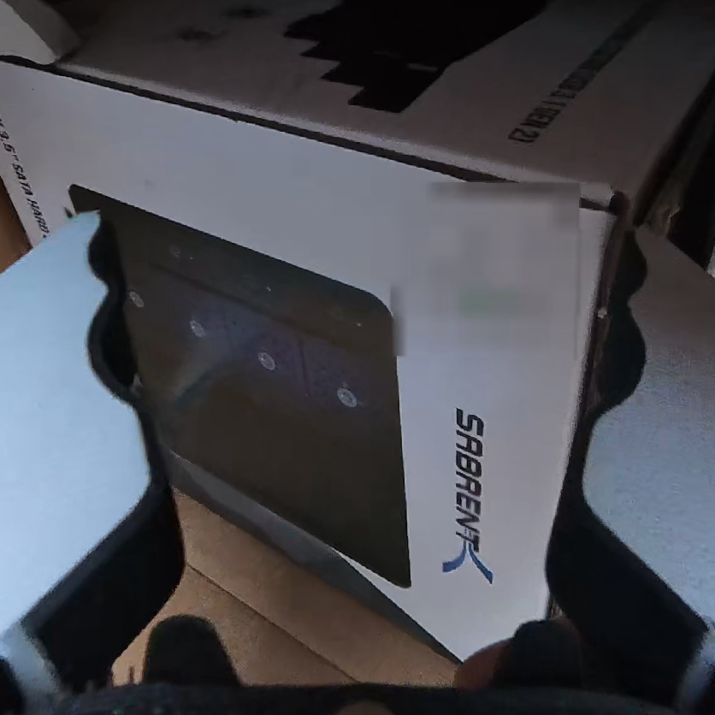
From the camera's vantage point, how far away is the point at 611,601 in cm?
7.1

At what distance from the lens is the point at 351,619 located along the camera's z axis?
0.33 meters

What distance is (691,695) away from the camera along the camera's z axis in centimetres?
6.6

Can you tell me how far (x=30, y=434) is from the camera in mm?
80

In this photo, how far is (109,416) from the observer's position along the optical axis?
3.23 inches

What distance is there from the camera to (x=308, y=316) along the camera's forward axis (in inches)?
8.49

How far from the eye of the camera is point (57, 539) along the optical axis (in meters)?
0.07
